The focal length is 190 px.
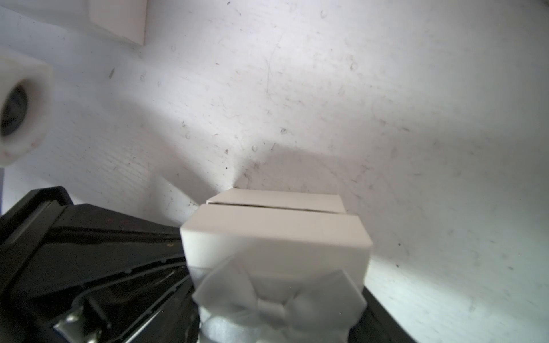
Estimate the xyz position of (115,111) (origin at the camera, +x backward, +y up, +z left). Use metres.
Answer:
(-0.143, 0.040, 0.118)

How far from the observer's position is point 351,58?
10.2cm

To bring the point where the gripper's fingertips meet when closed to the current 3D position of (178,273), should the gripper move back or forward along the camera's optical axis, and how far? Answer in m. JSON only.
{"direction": "forward", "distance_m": 0.021}

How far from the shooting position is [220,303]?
7.1 cm

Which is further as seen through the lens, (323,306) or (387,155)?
(387,155)

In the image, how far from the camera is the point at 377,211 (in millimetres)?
111

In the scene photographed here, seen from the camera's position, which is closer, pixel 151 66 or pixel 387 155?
pixel 387 155

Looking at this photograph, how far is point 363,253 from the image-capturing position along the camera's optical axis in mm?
70

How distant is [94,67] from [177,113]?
77 millimetres

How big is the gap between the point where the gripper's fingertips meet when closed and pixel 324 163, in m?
0.064

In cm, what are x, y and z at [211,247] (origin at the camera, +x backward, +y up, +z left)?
(-7.5, -2.8, 2.4)

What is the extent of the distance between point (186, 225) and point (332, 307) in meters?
0.061

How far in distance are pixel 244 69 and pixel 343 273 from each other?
0.362 ft

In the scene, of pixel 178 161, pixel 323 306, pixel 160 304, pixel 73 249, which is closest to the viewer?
pixel 323 306

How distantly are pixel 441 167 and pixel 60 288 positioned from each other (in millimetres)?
179

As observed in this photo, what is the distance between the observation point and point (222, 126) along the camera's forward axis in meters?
0.124

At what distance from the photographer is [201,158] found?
0.132 m

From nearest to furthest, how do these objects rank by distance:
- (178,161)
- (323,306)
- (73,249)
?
(323,306), (73,249), (178,161)

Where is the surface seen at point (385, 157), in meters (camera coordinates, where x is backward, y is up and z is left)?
(-0.106, 0.006, -0.062)

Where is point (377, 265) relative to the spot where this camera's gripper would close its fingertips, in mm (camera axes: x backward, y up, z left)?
(-21, -4, -63)

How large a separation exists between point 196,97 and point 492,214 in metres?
0.177

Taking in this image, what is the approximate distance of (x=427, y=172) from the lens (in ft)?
0.335

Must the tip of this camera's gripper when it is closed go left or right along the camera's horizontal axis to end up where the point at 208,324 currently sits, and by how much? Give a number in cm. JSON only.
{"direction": "left", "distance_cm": 2.5}

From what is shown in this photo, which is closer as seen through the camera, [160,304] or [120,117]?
[160,304]

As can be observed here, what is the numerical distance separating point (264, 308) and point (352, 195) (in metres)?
0.073

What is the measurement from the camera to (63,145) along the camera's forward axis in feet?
0.529

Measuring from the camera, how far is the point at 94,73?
143 mm
